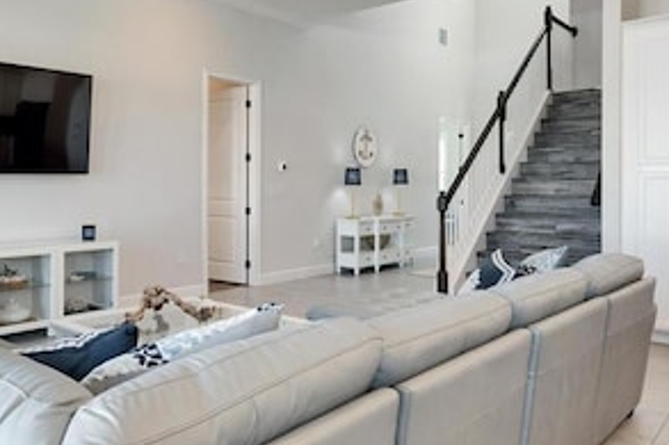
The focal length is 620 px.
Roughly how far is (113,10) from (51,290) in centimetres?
242

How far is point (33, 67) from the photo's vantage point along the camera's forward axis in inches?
170

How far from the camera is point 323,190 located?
7.49 m

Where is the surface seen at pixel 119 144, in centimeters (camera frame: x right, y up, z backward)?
(-187, 67, -508)

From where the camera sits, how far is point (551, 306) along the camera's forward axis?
2.35 meters

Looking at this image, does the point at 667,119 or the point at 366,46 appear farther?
the point at 366,46

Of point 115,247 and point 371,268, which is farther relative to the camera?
point 371,268

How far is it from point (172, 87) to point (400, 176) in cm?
406

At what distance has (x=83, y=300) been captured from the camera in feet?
15.6

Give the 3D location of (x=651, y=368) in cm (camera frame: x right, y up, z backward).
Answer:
(190, -89, -438)

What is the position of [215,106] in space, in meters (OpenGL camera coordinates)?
(-1.36, 1.31, -6.76)

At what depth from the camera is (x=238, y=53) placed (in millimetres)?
6239

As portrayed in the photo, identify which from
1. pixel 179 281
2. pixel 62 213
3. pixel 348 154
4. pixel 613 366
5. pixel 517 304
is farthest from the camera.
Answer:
pixel 348 154

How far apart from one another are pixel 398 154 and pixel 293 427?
25.5 feet

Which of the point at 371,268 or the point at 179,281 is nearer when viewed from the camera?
the point at 179,281

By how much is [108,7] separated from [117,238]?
1.97m

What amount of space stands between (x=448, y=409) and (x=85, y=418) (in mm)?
996

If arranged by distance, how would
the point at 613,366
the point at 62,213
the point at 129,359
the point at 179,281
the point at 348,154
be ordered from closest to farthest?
the point at 129,359, the point at 613,366, the point at 62,213, the point at 179,281, the point at 348,154

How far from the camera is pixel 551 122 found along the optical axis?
24.9ft

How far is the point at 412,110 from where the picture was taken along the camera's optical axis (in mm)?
9018

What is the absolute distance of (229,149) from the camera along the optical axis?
671 cm

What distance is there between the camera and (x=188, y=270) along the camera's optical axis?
5.81 meters

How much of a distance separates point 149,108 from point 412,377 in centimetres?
438
